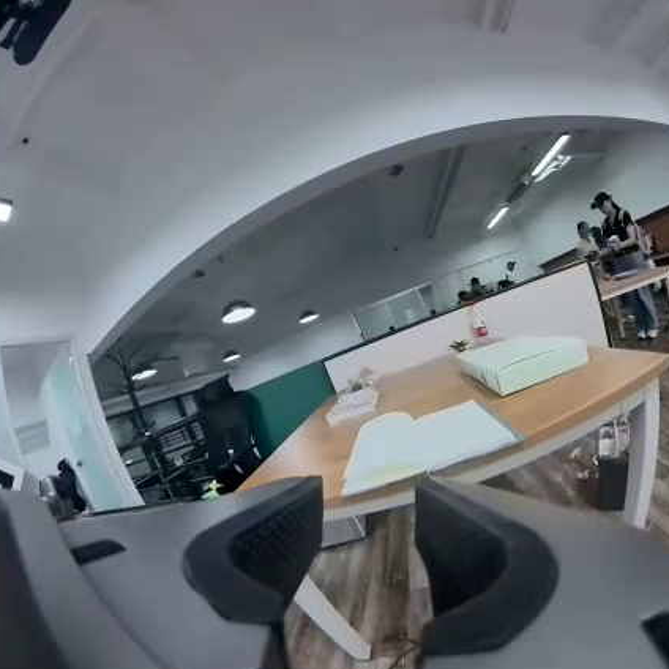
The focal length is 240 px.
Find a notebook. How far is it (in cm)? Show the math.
Position in the image: (425, 437)
Edge pixels: (348, 460), (494, 417)
Apparent size = √((494 - 348)² + (460 - 417)²) = 152 px
Real size ≈ 28.7 cm
Distance = focal length · real size / apparent size = 240 · 28.7 / 152 = 45.3 cm
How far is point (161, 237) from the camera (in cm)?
153.1
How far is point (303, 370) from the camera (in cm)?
145.2
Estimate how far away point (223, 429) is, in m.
1.480
